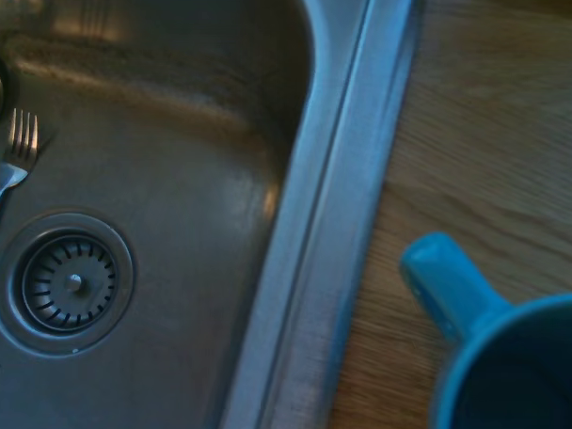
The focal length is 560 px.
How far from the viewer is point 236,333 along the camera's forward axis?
43.0 centimetres

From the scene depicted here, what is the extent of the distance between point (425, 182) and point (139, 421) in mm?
290

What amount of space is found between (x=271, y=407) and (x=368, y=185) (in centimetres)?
10.5

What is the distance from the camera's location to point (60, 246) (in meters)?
0.469

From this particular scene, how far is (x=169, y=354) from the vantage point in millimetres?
433

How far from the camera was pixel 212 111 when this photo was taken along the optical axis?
18.40 inches

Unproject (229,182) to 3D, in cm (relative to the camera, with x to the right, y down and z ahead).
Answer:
(-4.6, -2.6, 46.0)

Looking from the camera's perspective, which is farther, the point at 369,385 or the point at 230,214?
the point at 230,214

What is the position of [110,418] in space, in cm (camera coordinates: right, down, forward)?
(-13.1, 15.2, 42.7)

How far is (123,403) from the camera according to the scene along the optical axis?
1.405 ft

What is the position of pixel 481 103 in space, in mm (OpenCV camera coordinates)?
(94, -54, 272)

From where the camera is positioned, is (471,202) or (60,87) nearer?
(471,202)

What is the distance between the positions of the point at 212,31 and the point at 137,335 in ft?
0.773

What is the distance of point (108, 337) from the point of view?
1.451 feet

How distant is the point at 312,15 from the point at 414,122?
7.5cm

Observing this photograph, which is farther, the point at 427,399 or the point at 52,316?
the point at 52,316

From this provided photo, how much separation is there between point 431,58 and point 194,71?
0.749 ft

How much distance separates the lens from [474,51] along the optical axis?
27.8 cm

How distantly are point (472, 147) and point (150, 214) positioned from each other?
11.05 inches

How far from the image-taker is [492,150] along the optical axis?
0.872 ft

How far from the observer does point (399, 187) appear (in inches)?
10.41
